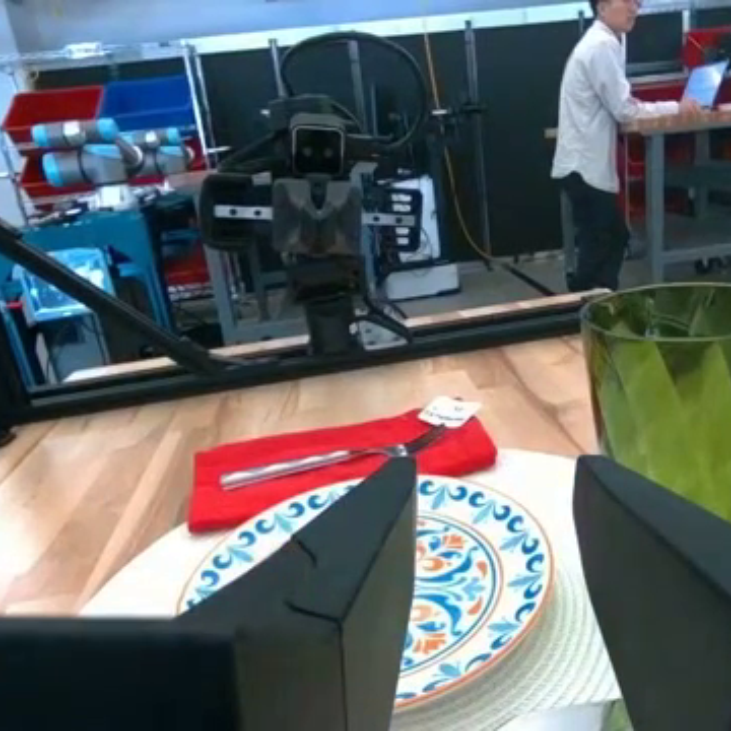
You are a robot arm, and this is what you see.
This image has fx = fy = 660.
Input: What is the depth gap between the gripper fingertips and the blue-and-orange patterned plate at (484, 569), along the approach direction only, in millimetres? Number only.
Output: 208
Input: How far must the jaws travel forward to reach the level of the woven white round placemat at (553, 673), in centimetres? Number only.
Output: 14
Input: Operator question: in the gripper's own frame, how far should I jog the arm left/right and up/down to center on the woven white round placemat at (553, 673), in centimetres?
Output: 5 right and 18 down
